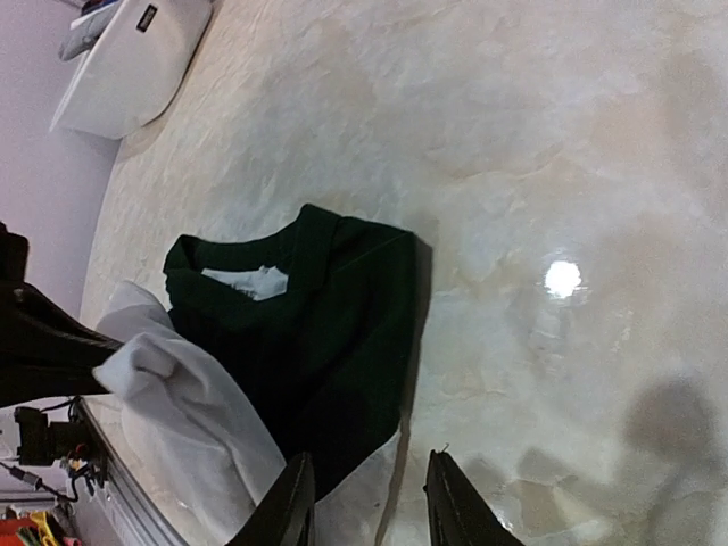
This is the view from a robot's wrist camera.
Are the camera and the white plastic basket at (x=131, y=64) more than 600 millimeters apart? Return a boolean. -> False
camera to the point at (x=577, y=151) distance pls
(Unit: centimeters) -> Roughly 15.9 centimeters from the viewpoint.
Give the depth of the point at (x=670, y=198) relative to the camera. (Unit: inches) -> 5.1 inches.
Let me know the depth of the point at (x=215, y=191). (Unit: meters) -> Maybe 0.339 meters.
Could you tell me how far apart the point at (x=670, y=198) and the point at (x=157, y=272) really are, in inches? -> It comes to 17.4 inches.
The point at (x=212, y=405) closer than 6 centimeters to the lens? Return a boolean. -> False
